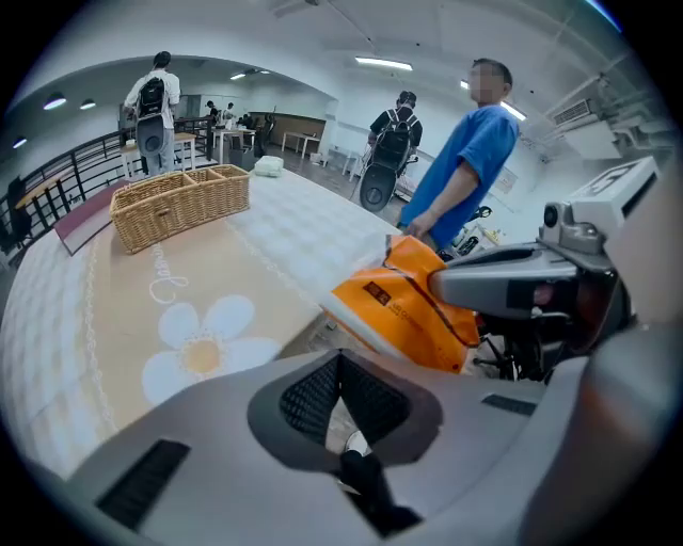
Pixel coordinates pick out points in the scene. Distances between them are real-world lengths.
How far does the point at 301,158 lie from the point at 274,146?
1524mm

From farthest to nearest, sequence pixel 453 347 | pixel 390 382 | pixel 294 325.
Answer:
pixel 294 325, pixel 453 347, pixel 390 382

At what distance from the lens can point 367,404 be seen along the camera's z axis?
0.244 ft

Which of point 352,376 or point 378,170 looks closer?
point 352,376

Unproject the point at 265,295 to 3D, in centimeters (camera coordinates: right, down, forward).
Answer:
(-11.2, 3.4, 22.4)

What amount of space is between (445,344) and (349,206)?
0.55 m

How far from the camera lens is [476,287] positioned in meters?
0.09

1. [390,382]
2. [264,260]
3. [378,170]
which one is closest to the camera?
[390,382]

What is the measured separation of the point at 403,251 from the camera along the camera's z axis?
12.3 centimetres

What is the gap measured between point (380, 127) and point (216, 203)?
153.0 cm

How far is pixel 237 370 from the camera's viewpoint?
0.474 ft

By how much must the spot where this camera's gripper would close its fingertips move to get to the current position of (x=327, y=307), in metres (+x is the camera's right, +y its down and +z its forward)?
(-0.019, -0.027, 0.010)

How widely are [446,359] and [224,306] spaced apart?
0.27m

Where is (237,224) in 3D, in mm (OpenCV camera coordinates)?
(-232, -109, 318)

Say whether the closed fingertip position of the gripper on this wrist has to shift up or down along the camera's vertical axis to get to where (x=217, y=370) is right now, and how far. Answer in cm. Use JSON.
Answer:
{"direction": "down", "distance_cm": 5.5}

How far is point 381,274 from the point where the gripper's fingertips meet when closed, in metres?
0.06

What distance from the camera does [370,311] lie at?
0.381 feet

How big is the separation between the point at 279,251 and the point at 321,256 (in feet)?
0.28

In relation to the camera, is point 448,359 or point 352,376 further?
point 448,359

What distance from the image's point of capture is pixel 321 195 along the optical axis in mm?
578

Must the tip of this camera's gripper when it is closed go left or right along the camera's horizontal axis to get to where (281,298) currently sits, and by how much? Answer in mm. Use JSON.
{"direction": "left", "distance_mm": 97}

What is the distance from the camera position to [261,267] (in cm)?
25.8

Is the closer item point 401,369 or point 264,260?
point 401,369

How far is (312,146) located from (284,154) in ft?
3.01

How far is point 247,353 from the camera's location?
16.1cm

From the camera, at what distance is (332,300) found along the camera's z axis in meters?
0.12

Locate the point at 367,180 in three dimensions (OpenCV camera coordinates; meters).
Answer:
(0.248, -0.863, 1.376)
